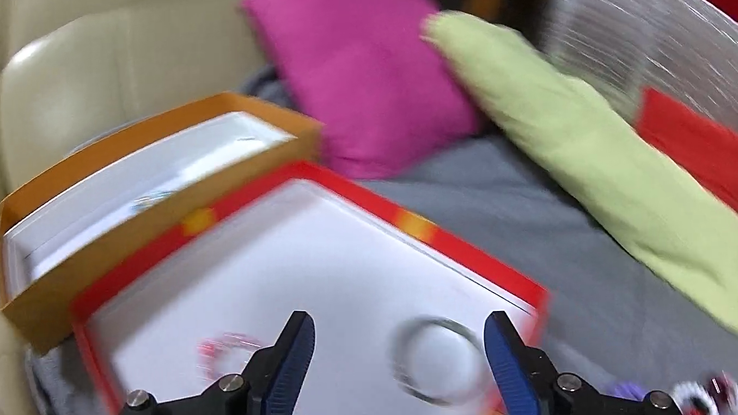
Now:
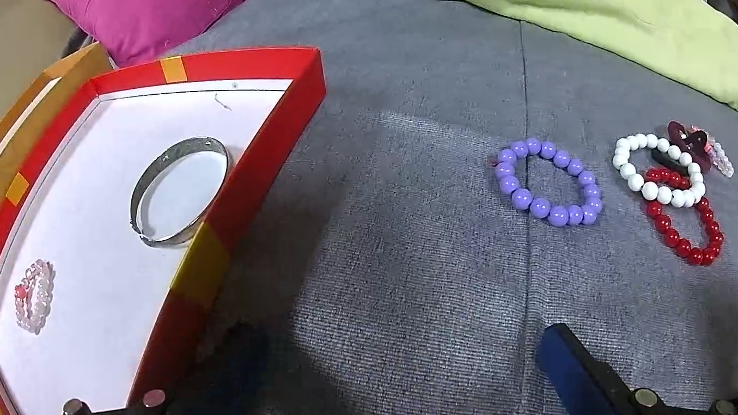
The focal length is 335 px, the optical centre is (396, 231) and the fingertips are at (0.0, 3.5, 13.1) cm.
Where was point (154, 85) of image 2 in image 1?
[385, 220]
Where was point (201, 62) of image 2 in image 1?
[449, 241]
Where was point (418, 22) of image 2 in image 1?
[580, 252]
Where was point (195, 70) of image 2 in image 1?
[440, 242]
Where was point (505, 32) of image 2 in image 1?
[633, 280]
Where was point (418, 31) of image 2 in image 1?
[580, 263]
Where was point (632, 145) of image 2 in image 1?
[683, 393]
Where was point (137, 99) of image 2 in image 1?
[356, 217]
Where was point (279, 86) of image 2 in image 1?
[511, 300]
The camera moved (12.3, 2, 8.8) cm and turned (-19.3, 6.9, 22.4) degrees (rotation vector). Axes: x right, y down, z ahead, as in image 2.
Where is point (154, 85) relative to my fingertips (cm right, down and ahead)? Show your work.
In image 1: (385, 220)
Lens distortion: too large to triangulate
Estimated depth ~ 19.2 cm
Right of the camera ~ -18.9 cm
Down from the camera ~ -11.4 cm
From the fingertips = (right, down, depth) - fingertips = (-18.9, -11.4, 19.2) - (0.0, 3.5, 13.1) = (-18.9, -14.9, 6.1) cm
Between the fingers? no
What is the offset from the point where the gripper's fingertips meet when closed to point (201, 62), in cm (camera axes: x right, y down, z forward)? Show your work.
In image 1: (449, 241)
Lens distortion: too large to triangulate
Estimated depth ~ 17.3 cm
Right of the camera ~ -12.9 cm
Down from the camera ~ -11.1 cm
From the fingertips = (right, down, depth) - fingertips = (-12.9, -11.1, 17.3) - (0.0, 3.5, 13.1) = (-12.9, -14.6, 4.2) cm
Between the fingers? no
